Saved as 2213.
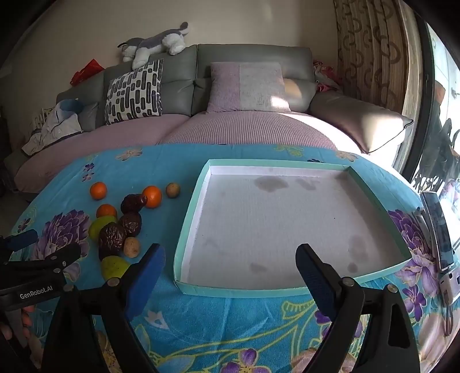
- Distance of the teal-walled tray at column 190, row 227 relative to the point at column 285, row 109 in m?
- 0.789 m.
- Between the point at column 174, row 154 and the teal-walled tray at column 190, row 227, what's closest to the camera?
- The teal-walled tray at column 190, row 227.
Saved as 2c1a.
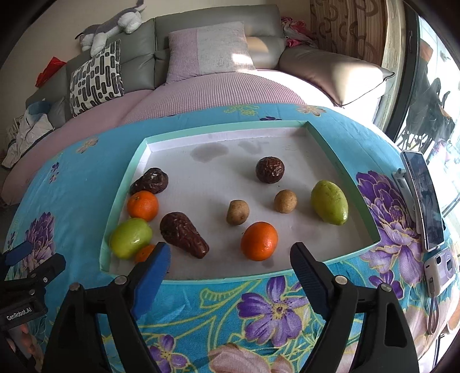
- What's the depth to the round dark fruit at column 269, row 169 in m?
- 0.200 m.
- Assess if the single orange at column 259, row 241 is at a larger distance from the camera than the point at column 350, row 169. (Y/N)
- N.
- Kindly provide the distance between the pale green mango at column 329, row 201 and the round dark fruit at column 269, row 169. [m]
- 0.078 m.
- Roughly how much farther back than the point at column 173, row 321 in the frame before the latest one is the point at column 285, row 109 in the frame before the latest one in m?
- 0.618 m.
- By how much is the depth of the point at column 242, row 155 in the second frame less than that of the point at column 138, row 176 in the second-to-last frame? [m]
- 0.081 m.
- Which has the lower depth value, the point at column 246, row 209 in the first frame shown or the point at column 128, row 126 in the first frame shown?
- The point at column 246, row 209 in the first frame shown.
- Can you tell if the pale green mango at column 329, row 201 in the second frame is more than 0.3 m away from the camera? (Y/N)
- N.
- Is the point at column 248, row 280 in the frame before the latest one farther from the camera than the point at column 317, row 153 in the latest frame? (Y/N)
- N.
